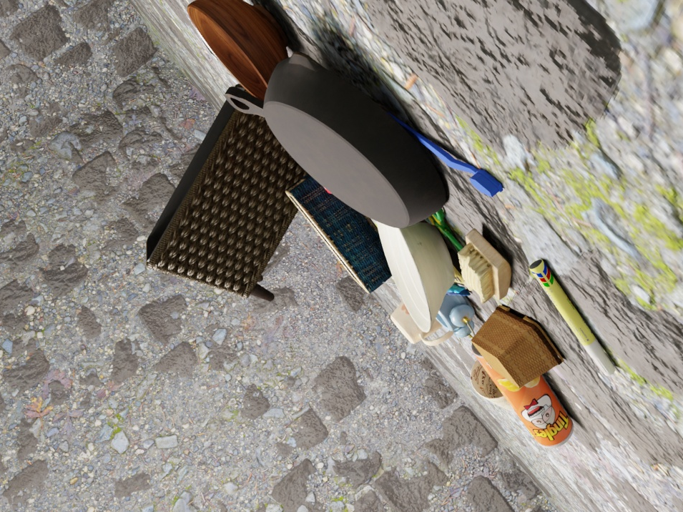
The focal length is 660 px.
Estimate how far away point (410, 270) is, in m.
0.827
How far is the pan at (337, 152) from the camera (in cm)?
73.9
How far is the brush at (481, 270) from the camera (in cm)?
69.7
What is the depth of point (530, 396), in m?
0.899
